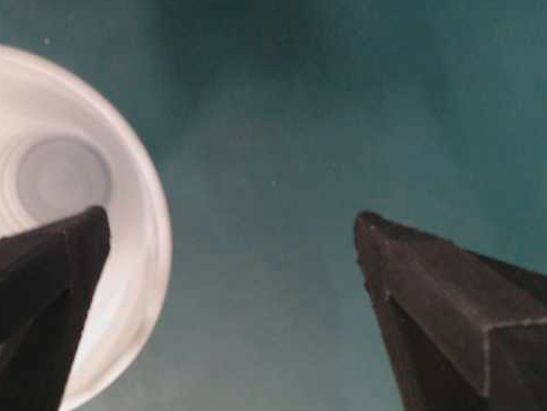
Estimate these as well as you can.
Measured from the camera, the farther of the cup near (9,188) and the surface at (9,286) is the cup near (9,188).
Looking at the surface at (343,282) and the surface at (374,249), what sits nearer the lens is the surface at (374,249).
Comparing the surface at (198,328) with the surface at (528,273), the object at greater depth is the surface at (198,328).
